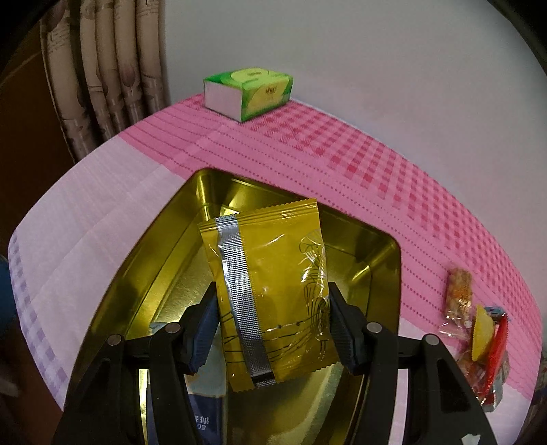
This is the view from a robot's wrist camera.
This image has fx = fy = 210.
From where this photo was taken, how far away is the green tissue box at (250, 91), in centimetres? Use a full sentence.
The estimated depth of the green tissue box at (250, 91) from the camera is 25.5 centimeters.
From where this photo was taken, how far away is the yellow snack packet at (270, 281), in centimetres? Use a full sentence.
The estimated depth of the yellow snack packet at (270, 281) from the camera is 10.4 centimeters.
From where this photo was taken, how far away is the open gold tin at (164, 246), in centimetres? Use a full sentence.
The estimated depth of the open gold tin at (164, 246) from the camera is 14.4 centimeters.
From where this photo was taken, how far away is the spot at pixel (321, 212), in centimetres? Use a full sentence.
The estimated depth of the spot at pixel (321, 212) from the camera is 15.7 centimeters.
From where this photo was taken, how far away is the spot at pixel (124, 270), in centimetres? Use a full sentence.
The estimated depth of the spot at pixel (124, 270) from the camera is 10.6 centimeters.
From where this photo was taken, how far away is the spot at pixel (258, 287), in centimetres? Use a full sentence.
The estimated depth of the spot at pixel (258, 287) from the camera is 10.3 centimeters.
distance the yellow snack packet at (270, 281) and the green tissue box at (250, 91)
Give it in centimetres. Use a full sentence.
From the yellow snack packet at (270, 281) to the green tissue box at (250, 91) it is 27.7 centimeters.
